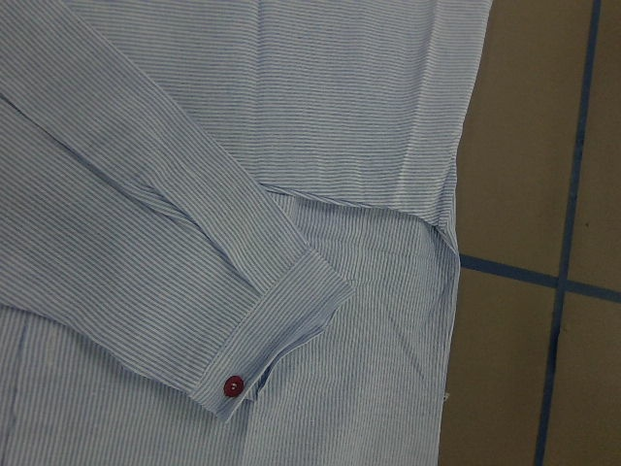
Query: Could you tell me how far apart the spot at pixel x=487, y=90 and the spot at pixel x=483, y=61 really are?
Result: Roughly 2.4 centimetres.
Query: Report the depth value at the spot at pixel x=179, y=64.
Result: Roughly 28.2 centimetres.
Query: Tell me how far into the scene the spot at pixel x=487, y=90 sits, measured from the camera.
Result: Roughly 36.5 centimetres.
Query: What's the distance to the spot at pixel x=443, y=104 from the camera position?
Result: Roughly 34.9 centimetres.
Query: What's the distance from my viewpoint to the spot at pixel x=289, y=411?
Result: Roughly 29.4 centimetres.
Query: Who's closer to the camera, the spot at pixel x=179, y=78 or the spot at pixel x=483, y=61?
Result: The spot at pixel x=179, y=78.
Query: please estimate depth for the spot at pixel x=299, y=401
Result: Roughly 29.7 centimetres.
